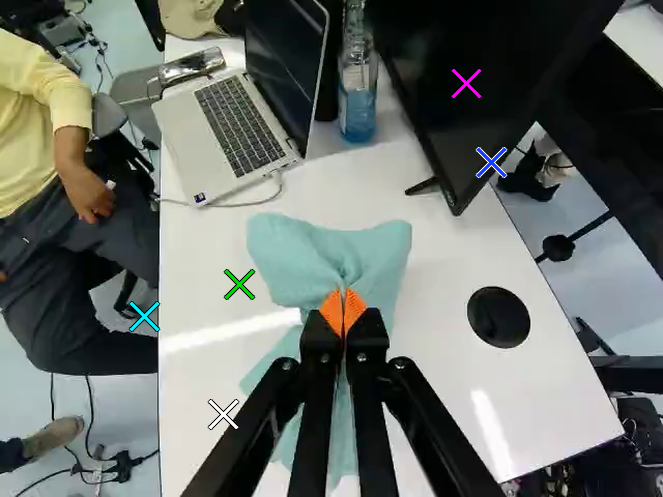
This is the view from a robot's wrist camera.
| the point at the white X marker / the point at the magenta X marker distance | 0.516 m |
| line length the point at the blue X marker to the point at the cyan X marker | 1.477 m |
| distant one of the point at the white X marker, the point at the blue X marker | the point at the white X marker |
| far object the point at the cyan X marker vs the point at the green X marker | the point at the cyan X marker |
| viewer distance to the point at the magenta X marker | 0.286 m |
